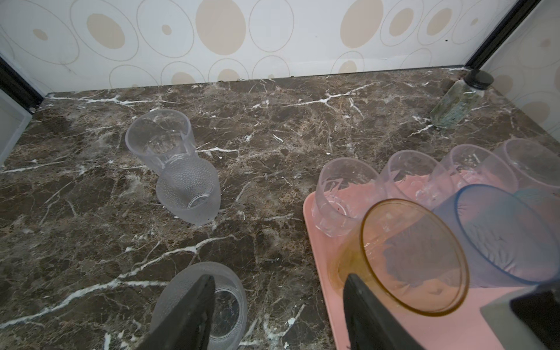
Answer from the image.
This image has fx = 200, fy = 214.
Give me the depth of the black lid at pixel (479, 79). Answer in inches. Digits only.
14.1
What's the depth to the blue-purple at pixel (503, 236) (inches)? Digits only.
7.8
Given pixel (226, 221) and pixel (169, 64), return the one farther from the camera.
pixel (169, 64)
Please give distance of the black lid at pixel (479, 79) from the blue-purple at pixel (503, 236). Answer in inches. Digits only.
12.1
Give me the depth of pixel (433, 133). Answer in inches. Digits only.
17.1
What distance separates pixel (401, 306) from pixel (190, 187) (inches)? Digits only.
11.0
What's the distance to pixel (190, 187) from the camera position (inches)? Digits only.
11.8
how far is it pixel (169, 64) to pixel (433, 133)
Answer in inches. Digits only.
24.3
